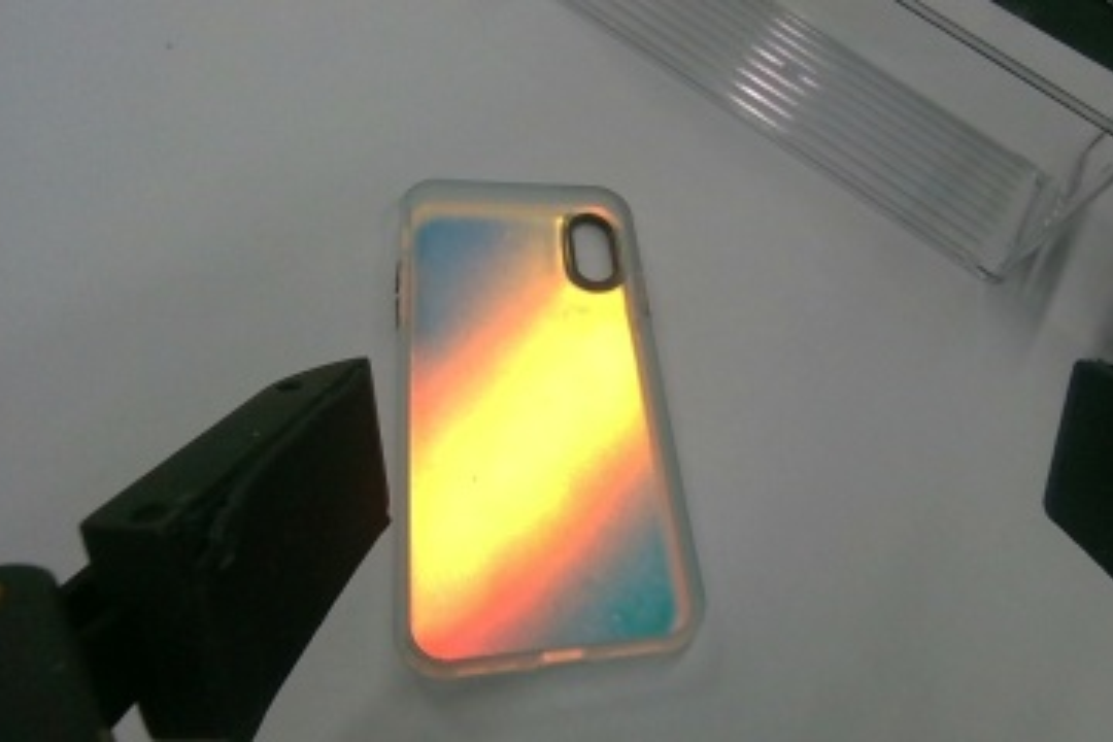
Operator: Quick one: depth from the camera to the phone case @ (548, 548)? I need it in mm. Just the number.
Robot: 174
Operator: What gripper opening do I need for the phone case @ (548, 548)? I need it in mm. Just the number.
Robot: 73
